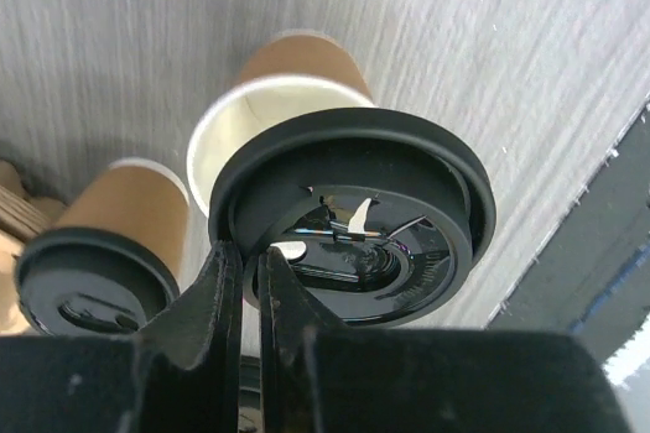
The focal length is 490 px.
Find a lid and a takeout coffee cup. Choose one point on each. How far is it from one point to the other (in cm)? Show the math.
Lid: pixel (375, 204), depth ≈ 13.4 cm
Takeout coffee cup: pixel (100, 272), depth ≈ 22.9 cm
Offset in the image plane ≈ 11.3 cm
Depth offset = 22.9 - 13.4 = 9.5 cm
Distance = √(offset in the image plane² + depth offset²) = √(11.3² + 9.5²) = 14.8 cm
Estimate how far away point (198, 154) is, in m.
0.195
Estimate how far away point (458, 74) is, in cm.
26.0
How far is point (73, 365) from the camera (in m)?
0.033
